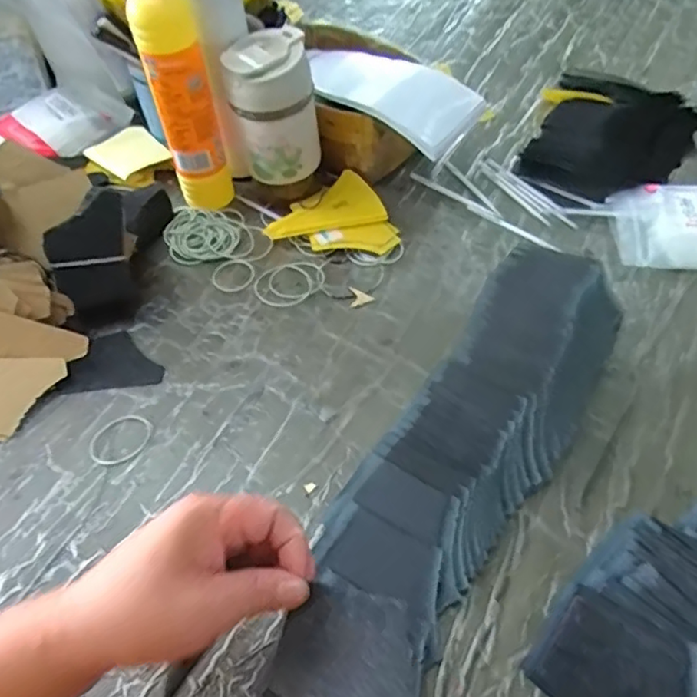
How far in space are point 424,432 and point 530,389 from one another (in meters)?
0.09

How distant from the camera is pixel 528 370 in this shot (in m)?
0.45

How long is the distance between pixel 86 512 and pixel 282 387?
17.5cm

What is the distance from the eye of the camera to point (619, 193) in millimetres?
590

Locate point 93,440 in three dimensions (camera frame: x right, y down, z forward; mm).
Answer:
(-204, 73, 469)

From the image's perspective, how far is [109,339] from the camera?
536 millimetres

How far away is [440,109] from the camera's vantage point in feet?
2.07

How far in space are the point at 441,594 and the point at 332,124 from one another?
17.93 inches

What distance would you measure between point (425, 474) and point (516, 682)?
0.14 metres

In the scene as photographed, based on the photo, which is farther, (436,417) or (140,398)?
(140,398)

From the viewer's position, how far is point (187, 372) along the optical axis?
1.678 ft

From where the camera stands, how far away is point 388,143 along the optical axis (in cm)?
61.0

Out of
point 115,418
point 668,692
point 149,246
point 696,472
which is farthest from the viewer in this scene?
point 149,246

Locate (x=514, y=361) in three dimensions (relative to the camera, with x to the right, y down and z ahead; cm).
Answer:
(12.8, 1.0, 45.2)

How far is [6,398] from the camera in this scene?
478mm

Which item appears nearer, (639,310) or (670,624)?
(670,624)

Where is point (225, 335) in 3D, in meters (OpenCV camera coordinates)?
(-0.113, -0.012, 0.536)

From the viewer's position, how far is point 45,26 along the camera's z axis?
65.9 centimetres

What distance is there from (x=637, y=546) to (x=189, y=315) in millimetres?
405

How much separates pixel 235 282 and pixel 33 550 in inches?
11.15

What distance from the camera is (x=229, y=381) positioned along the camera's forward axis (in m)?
0.50

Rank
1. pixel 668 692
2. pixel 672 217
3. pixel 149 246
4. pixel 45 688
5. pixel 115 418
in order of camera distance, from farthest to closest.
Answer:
pixel 149 246
pixel 672 217
pixel 115 418
pixel 668 692
pixel 45 688

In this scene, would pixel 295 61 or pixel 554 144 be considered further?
pixel 554 144
